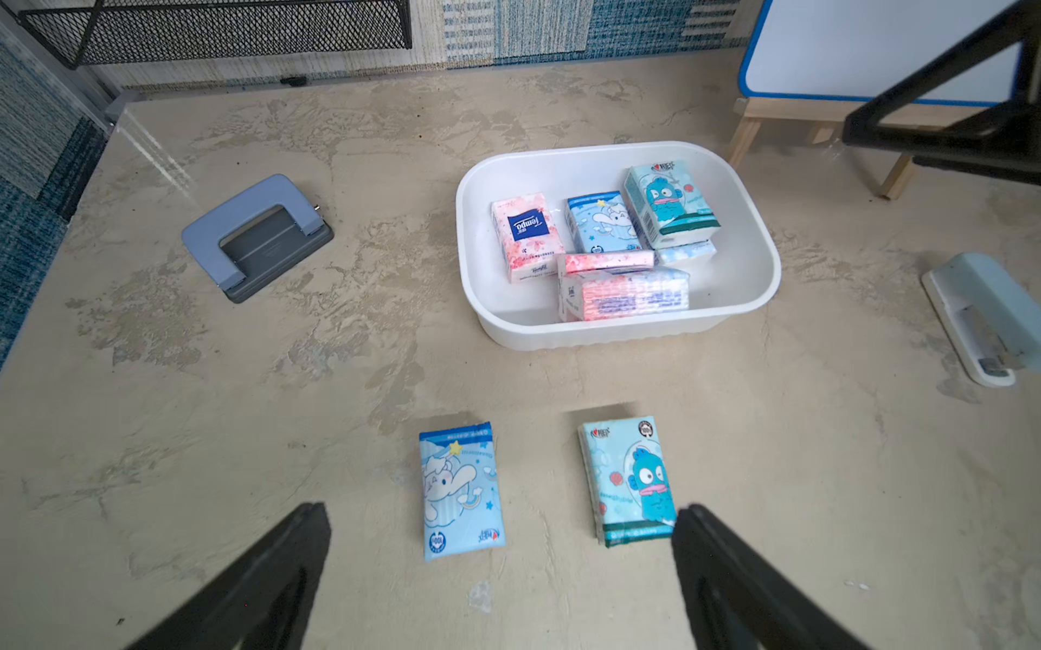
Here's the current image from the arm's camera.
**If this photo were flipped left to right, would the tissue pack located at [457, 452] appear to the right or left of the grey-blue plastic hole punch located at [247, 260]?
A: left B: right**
A

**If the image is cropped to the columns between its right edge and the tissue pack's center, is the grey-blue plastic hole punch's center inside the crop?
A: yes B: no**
B

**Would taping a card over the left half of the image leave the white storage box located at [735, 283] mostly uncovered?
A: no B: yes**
B

